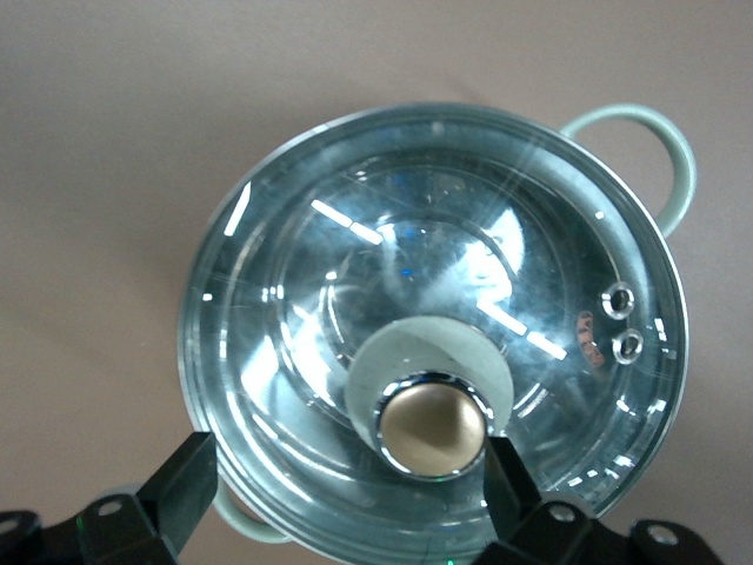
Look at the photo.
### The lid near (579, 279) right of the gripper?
yes

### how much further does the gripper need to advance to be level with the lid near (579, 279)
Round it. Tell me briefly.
7 centimeters.

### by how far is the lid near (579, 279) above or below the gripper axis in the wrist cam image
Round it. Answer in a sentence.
You need 6 centimeters up.

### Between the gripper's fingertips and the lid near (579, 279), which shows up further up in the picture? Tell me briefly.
The lid near (579, 279) is further up in the picture.

